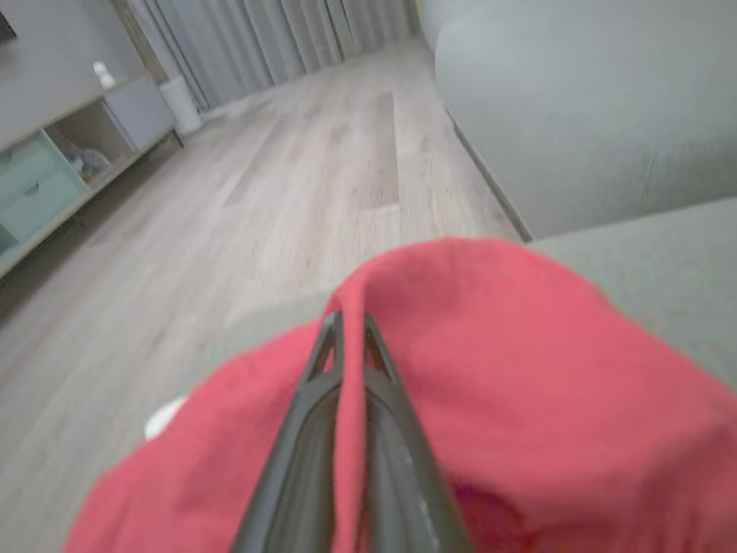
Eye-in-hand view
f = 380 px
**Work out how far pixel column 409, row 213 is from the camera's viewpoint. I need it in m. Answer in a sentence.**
I'd estimate 1.09 m.

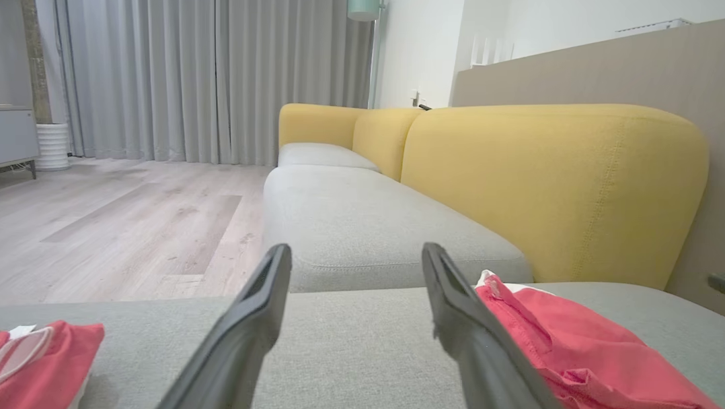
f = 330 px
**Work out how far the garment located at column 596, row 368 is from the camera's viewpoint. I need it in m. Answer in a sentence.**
I'd estimate 0.23 m.

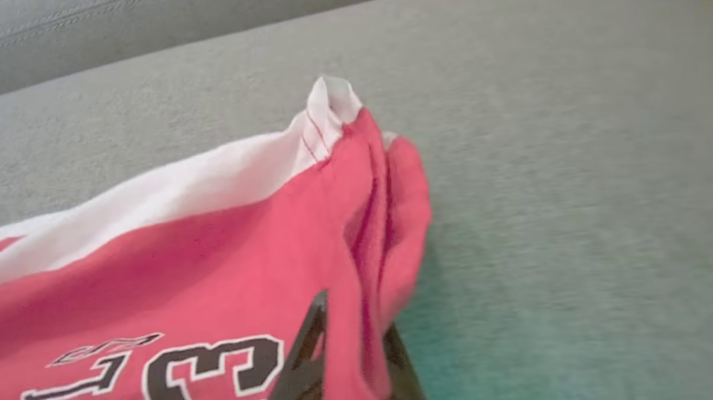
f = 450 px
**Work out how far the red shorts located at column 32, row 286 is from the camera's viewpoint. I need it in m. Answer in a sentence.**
I'd estimate 0.13 m.

